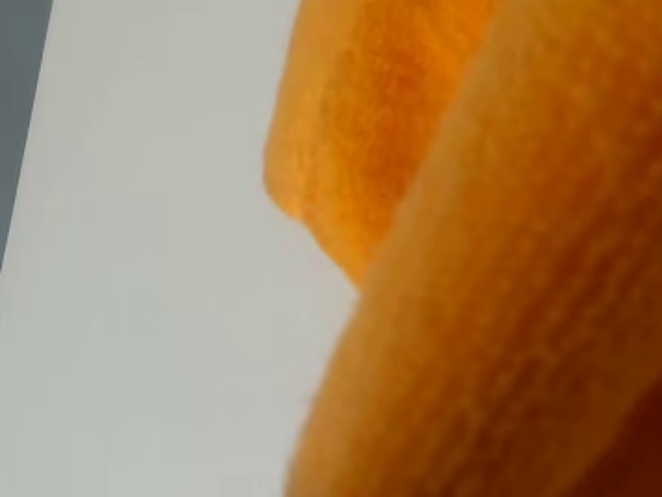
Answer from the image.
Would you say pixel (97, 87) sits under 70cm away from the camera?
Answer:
yep
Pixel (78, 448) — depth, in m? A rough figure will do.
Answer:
0.28m
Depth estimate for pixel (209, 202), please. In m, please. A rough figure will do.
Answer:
0.24m
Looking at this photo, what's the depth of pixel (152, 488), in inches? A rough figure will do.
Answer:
10in
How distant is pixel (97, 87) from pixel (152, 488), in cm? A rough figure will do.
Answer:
9cm
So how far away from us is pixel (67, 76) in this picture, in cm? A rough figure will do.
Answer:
27cm
